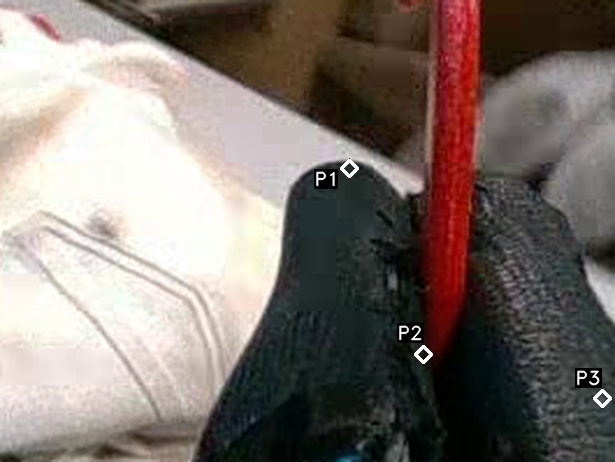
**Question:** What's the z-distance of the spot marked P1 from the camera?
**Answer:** 9 cm

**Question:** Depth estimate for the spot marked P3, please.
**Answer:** 6 cm

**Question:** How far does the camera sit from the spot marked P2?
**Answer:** 7 cm

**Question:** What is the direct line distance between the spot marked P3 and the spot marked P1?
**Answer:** 3 cm

